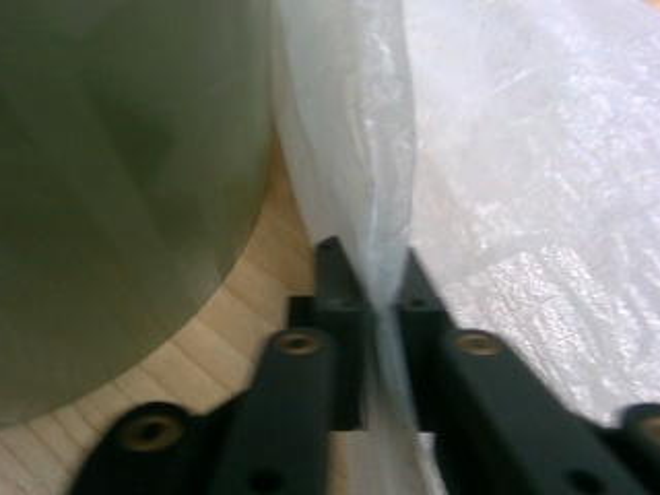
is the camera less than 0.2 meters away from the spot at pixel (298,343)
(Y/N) Y
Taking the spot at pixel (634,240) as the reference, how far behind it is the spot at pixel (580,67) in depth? I'd say 0.039 meters.
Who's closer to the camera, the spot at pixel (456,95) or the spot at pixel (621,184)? Closer: the spot at pixel (621,184)
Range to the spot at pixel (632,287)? About 0.123 meters from the camera.
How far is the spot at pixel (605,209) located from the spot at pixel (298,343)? Just about 0.098 meters.
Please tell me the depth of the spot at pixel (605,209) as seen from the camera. 0.121 meters or so.
